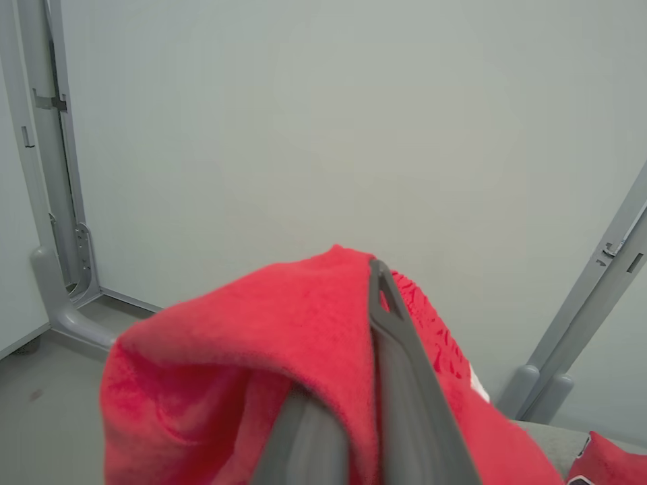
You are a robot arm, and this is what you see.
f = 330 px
closer to camera (the seat at (543, 431) vs point (127, 295)): the seat at (543, 431)
closer to camera (the jersey at (636, 464) vs point (514, 286)): the jersey at (636, 464)
closer to camera (point (135, 17) vs point (509, 126)): point (509, 126)
closer to camera (point (111, 275) vs point (314, 402)): point (314, 402)
Euclidean distance the jersey at (636, 464) to the seat at (543, 431): 14.7 centimetres
point (5, 349) z-depth: 62.9 centimetres
3D dist point (127, 295) to point (111, 275): 5.9 centimetres
